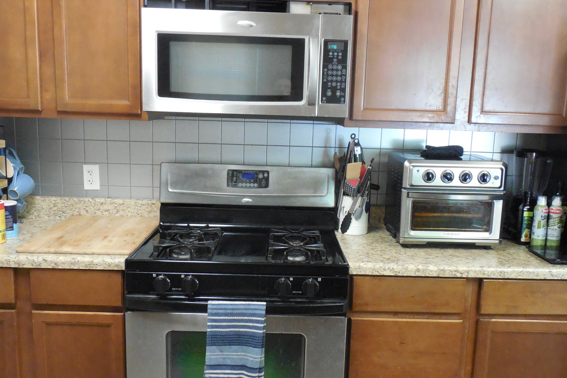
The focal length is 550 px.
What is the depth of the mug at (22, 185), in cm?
233.1
